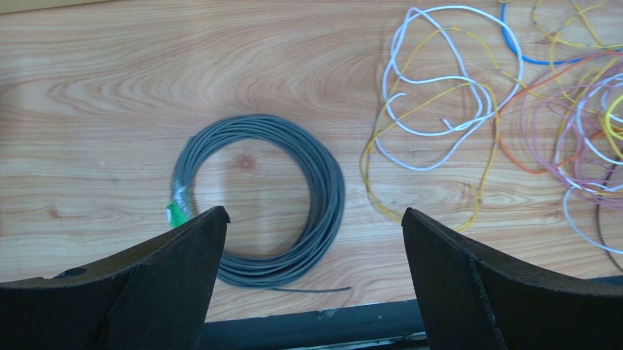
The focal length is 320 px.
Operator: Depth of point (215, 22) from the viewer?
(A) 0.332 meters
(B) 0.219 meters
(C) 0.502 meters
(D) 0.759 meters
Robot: B
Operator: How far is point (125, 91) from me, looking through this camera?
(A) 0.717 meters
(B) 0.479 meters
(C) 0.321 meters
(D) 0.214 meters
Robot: D
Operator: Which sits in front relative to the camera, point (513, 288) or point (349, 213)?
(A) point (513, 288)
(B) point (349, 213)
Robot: A
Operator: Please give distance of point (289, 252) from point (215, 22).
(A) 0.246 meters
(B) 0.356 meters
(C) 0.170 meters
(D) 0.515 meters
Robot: C
